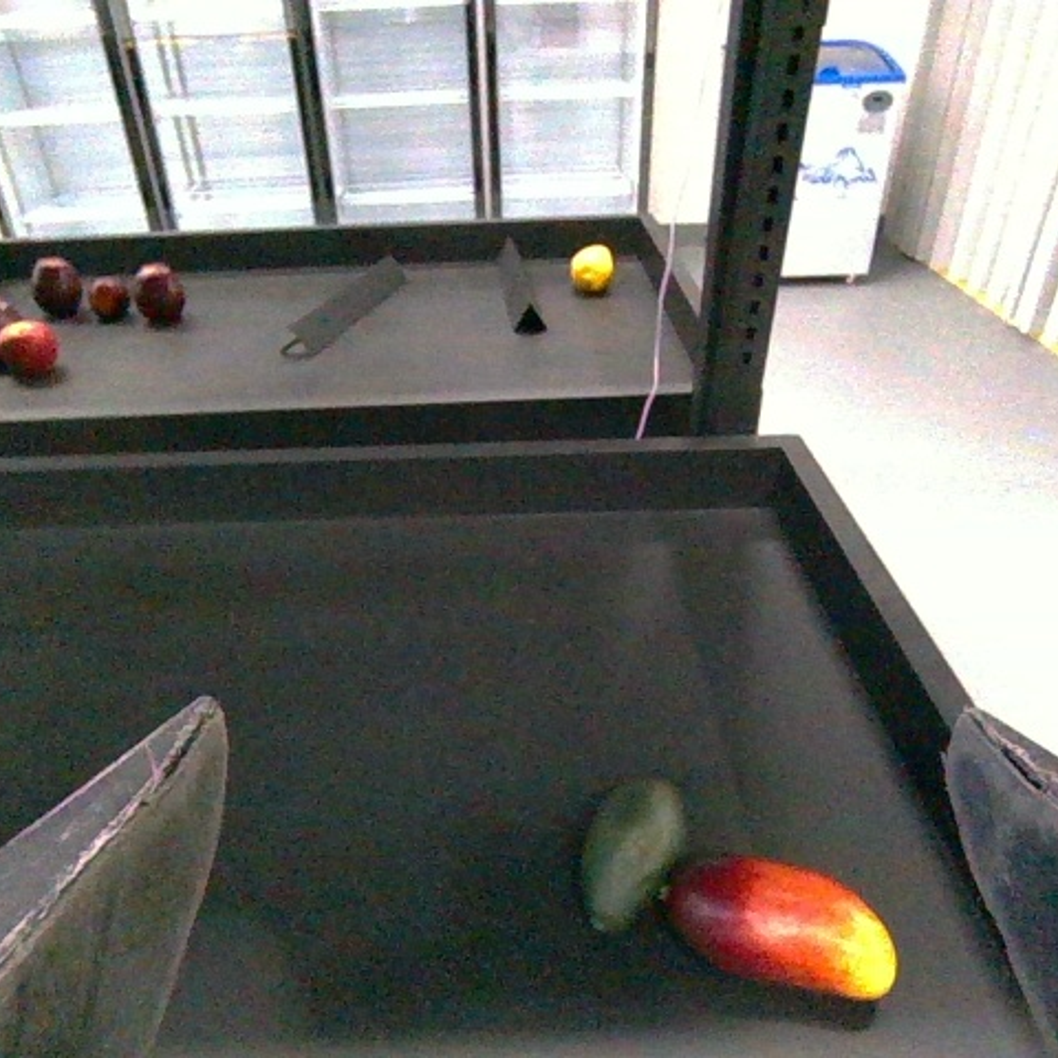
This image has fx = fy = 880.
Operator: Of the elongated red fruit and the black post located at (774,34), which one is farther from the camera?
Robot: black post
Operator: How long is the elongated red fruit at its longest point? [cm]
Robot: 11.7
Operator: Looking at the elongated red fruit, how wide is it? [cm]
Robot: 6.0
